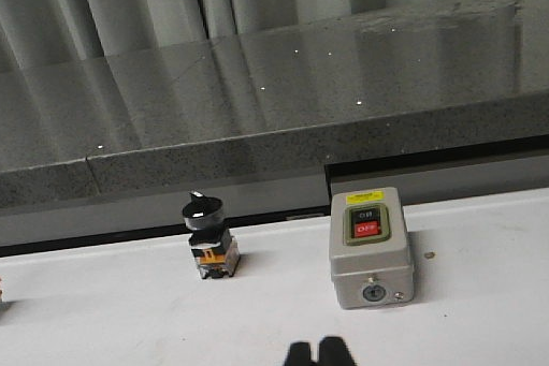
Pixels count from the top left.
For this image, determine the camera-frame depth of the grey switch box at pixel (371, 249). Approx. 0.370 metres.
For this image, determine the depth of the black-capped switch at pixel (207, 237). Approx. 0.442 metres.
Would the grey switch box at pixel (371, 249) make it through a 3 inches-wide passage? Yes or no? Yes.
